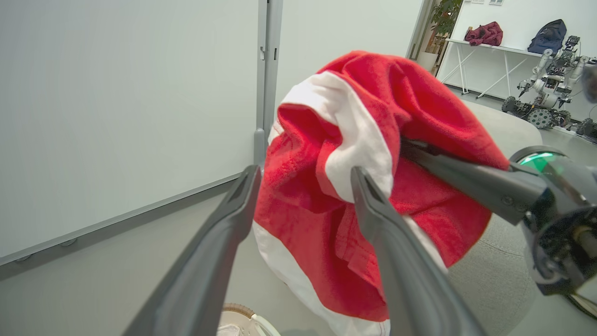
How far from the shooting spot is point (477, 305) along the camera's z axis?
1.103ft

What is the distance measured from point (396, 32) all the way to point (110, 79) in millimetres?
1242

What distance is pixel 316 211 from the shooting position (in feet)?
0.449

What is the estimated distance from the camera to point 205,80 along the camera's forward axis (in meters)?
0.604

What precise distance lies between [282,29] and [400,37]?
0.818 meters

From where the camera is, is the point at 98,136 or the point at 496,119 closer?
the point at 98,136

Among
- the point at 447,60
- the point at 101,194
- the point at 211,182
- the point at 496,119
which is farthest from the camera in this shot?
the point at 447,60

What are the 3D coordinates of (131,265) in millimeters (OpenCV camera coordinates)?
(-428, 269, 558)

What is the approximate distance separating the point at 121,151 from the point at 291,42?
58.4cm

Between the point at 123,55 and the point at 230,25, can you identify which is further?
the point at 230,25

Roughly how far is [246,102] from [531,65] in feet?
12.595

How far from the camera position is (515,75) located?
289.6 cm

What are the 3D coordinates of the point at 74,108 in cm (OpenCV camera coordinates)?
(-45.6, -10.5, 43.7)

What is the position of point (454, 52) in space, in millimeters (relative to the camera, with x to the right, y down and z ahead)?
(2348, -1641, 3381)

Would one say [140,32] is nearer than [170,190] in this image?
Yes

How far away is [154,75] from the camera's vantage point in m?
0.515

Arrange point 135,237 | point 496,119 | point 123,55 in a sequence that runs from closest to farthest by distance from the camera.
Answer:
point 123,55 < point 135,237 < point 496,119

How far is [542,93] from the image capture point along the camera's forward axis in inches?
91.48

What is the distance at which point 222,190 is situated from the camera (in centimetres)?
85.0

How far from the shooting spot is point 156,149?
0.589 meters

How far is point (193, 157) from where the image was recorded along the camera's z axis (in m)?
0.674

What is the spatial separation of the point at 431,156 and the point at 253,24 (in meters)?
0.665

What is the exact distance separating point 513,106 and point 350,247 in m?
3.620
